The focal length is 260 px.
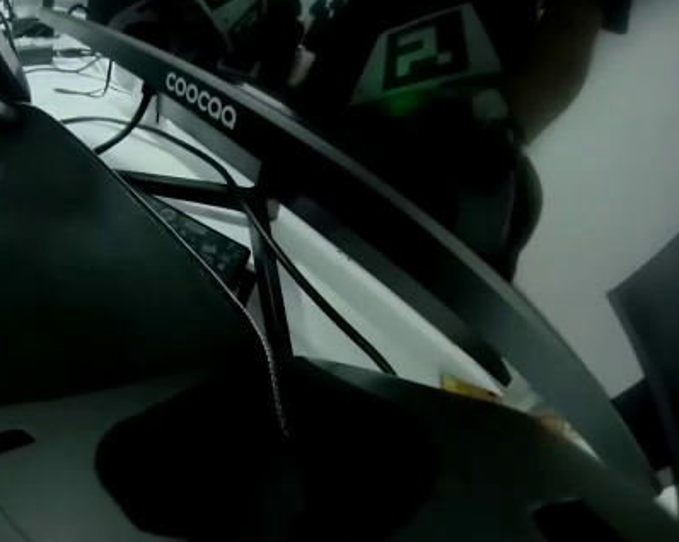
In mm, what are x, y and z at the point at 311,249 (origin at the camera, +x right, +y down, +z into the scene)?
(-23, -17, 212)

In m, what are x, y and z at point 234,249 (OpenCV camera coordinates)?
(-0.063, -0.012, 0.146)

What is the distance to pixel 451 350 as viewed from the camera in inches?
9.40

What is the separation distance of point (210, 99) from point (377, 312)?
191 mm

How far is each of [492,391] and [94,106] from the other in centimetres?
53.8

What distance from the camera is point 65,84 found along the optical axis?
17.0cm

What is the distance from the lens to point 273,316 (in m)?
0.147

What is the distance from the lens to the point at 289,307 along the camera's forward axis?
173 mm

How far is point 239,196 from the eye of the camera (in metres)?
0.170

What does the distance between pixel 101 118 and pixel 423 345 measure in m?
0.411

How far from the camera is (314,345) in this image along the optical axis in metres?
0.170

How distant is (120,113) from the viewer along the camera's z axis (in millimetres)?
197

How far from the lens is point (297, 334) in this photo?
0.546ft

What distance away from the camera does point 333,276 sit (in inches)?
8.32

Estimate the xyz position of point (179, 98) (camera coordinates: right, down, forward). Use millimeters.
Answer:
(-67, -75, 81)
